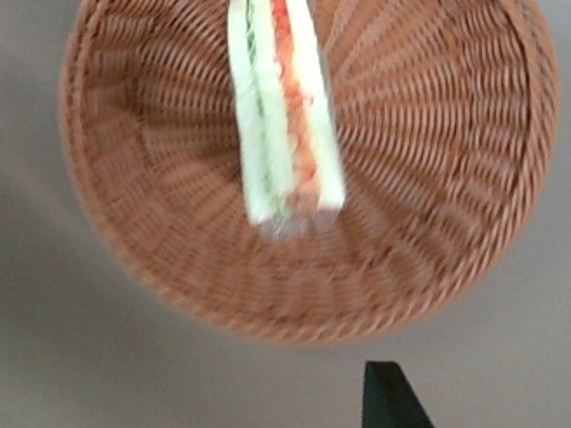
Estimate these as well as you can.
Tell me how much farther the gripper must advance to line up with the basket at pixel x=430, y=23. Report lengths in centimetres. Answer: Estimated 27.2 centimetres.
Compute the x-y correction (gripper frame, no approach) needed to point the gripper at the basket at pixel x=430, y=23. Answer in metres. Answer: You'd move 0.144 metres right and 0.089 metres up.
